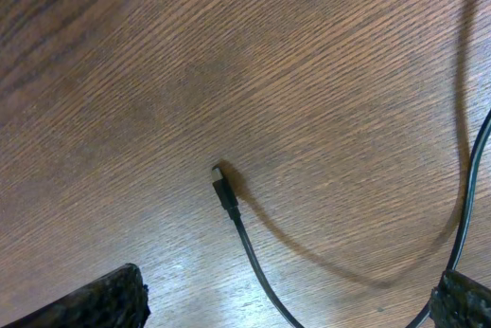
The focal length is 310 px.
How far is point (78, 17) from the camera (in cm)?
16.0
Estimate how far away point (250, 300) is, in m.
0.222
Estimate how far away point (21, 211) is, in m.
0.223
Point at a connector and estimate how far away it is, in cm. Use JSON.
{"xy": [222, 186], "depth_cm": 17.9}
